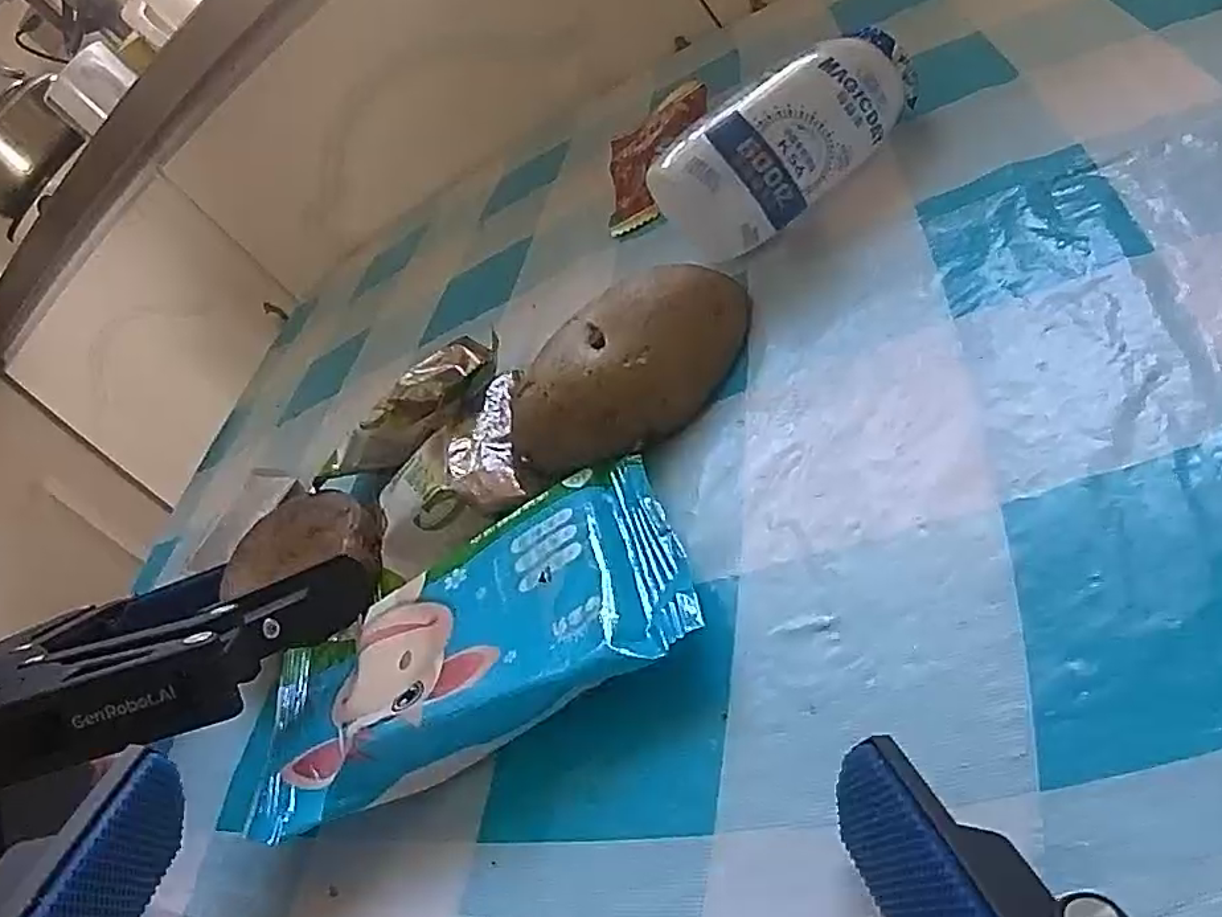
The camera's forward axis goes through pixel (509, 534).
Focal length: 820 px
Identify the potato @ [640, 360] and give its position relative to the camera as x, y, z in cm, using the axes x right, y down, z forward.
Answer:
3.1, -4.2, 20.4
Give the position of the cartoon cow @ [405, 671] in the camera frame (x right, y down, z forward), in cm.
Answer:
-2.7, 3.5, 19.4
